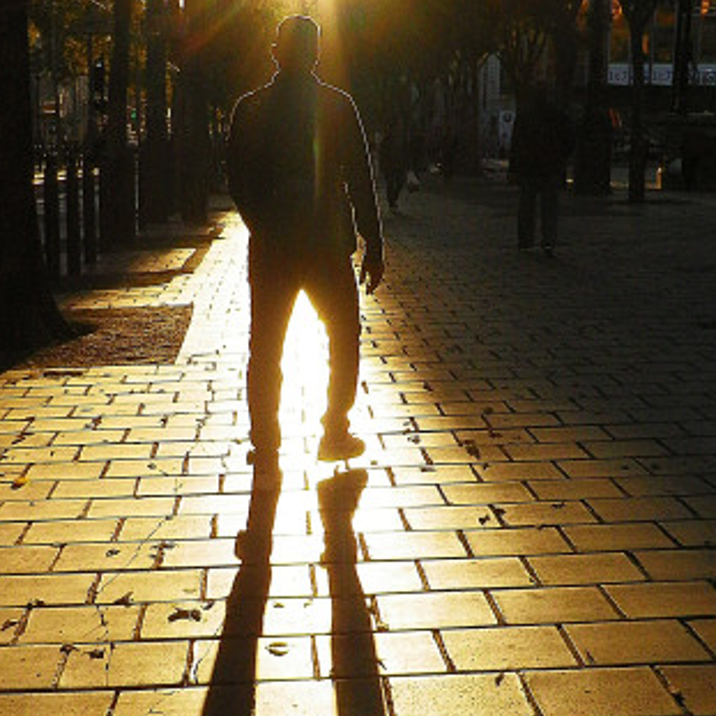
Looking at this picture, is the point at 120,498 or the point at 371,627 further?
the point at 120,498

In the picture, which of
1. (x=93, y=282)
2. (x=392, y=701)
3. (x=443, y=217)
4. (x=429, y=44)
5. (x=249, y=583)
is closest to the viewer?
(x=392, y=701)

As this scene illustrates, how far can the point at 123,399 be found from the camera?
23.3 ft

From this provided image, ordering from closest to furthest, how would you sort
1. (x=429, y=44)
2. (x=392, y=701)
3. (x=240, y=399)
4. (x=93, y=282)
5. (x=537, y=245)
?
(x=392, y=701)
(x=240, y=399)
(x=93, y=282)
(x=537, y=245)
(x=429, y=44)

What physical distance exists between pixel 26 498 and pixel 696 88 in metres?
38.3

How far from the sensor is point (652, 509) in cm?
501

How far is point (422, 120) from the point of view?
58.3 metres

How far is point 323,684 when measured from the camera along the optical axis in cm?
339

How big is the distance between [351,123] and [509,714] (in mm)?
2910

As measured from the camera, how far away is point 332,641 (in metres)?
3.67

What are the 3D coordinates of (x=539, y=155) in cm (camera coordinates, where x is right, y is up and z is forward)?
(187, 209, 1477)

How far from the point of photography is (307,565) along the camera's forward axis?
4308 millimetres

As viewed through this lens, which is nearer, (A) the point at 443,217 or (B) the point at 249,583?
(B) the point at 249,583

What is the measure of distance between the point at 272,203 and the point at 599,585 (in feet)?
6.57

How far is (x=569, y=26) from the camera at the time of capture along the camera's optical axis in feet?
91.0

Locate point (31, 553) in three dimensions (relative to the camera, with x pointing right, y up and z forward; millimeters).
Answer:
(-1025, -614, 4444)

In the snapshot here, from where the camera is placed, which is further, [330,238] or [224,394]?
[224,394]

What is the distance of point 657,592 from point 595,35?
3024cm

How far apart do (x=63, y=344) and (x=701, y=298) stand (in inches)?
208

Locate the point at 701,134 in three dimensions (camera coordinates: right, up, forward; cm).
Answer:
(758, 495, 3191)

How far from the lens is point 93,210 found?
49.0 ft

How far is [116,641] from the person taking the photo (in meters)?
3.66

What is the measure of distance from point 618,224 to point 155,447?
15569 mm
